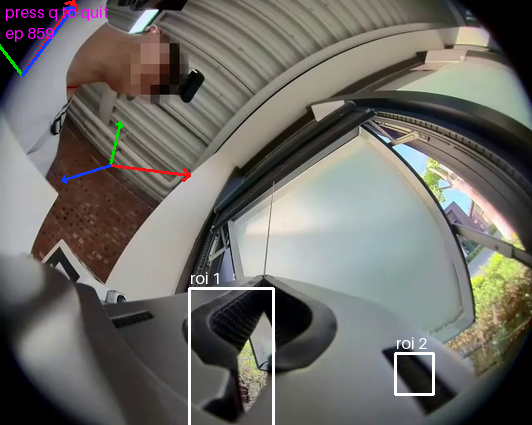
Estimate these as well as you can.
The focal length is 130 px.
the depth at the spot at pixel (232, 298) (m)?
0.069
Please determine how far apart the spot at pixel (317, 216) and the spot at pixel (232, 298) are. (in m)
0.441
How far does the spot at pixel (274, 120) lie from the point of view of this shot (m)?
0.981
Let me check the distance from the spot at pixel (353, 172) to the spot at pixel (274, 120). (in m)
0.931
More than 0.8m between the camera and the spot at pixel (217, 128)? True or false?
True
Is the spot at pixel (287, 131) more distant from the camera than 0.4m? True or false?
True
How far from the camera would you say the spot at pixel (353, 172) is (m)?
0.400
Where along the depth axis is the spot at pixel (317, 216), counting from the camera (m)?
0.452
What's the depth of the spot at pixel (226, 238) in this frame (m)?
0.647
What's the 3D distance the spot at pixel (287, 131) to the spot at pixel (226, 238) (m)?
1.068
